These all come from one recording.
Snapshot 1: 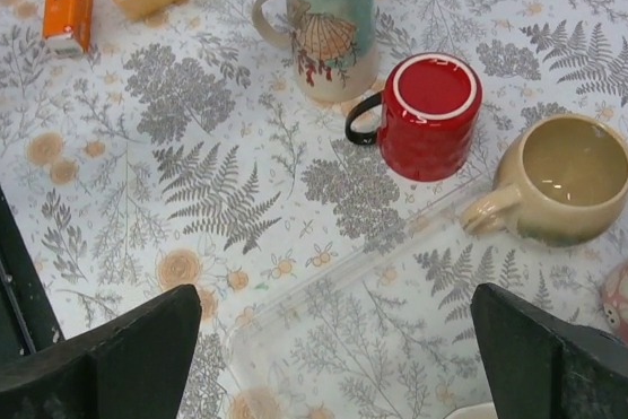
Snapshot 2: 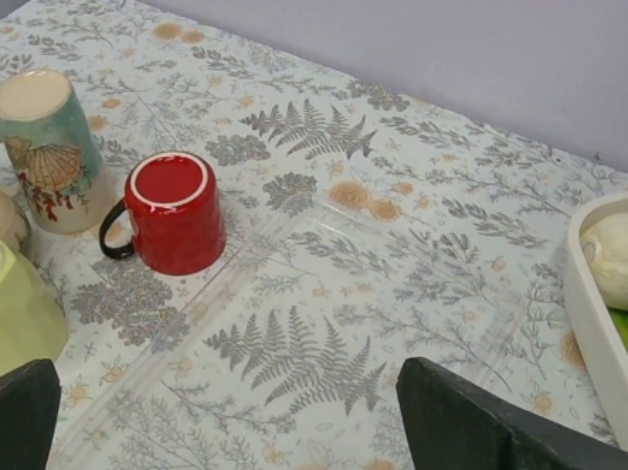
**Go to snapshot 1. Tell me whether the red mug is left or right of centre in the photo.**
right

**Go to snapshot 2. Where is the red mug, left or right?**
left

